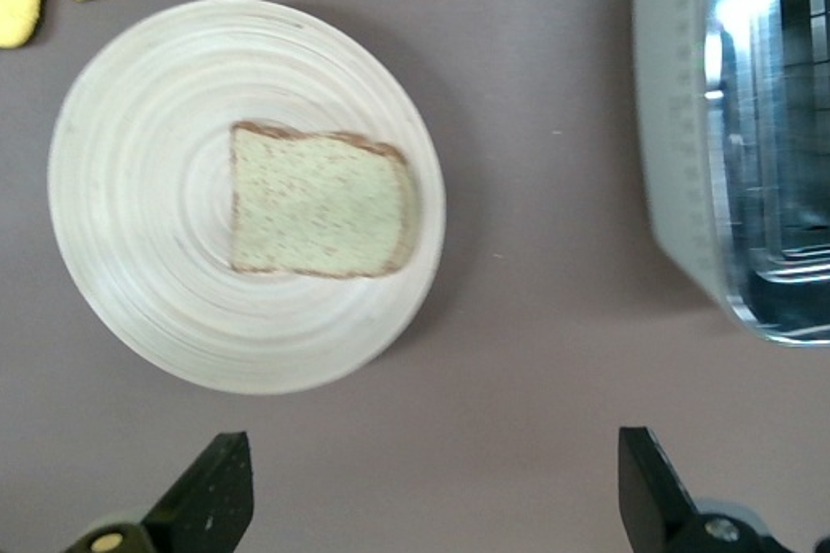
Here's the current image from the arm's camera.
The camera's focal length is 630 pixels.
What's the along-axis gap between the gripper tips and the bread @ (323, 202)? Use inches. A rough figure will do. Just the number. 12
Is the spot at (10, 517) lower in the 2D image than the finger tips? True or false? true
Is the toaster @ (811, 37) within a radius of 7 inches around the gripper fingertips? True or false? false
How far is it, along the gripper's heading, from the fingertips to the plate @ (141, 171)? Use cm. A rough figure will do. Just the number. 34
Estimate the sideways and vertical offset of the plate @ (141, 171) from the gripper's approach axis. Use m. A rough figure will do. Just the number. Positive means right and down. -0.25, -0.05
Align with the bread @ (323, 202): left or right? left
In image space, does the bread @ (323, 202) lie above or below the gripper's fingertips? above
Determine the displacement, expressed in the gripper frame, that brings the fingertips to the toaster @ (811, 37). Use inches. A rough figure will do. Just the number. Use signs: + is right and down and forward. 7, -5, 7
